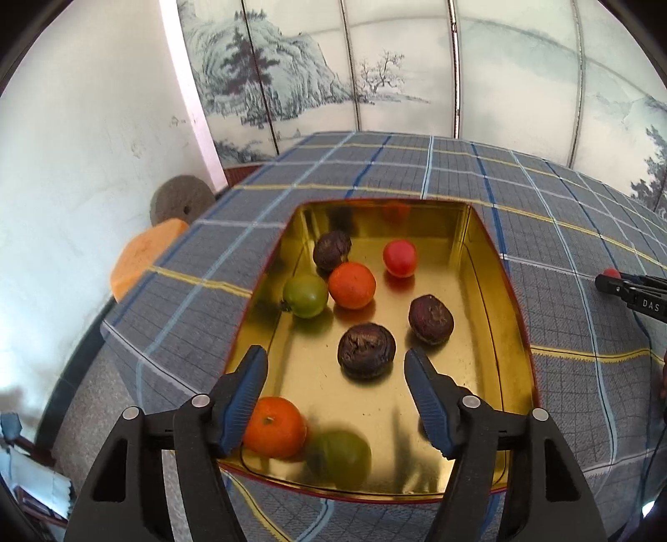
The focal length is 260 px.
Moving a pointer rightward across the image, is the grey round disc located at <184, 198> reached after the red tomato located at <399, 254>?
1) no 2) yes
1
In a re-render with exponential distance fog, which would show weaker contrast, the grey round disc or the red tomato located at <399, 254>?
1) the red tomato 2) the grey round disc
2
A pointer held at the grey round disc should indicate the red tomato located at <399, 254>. Which way in the image does it aim horizontally, left or right?
1) left 2) right
2
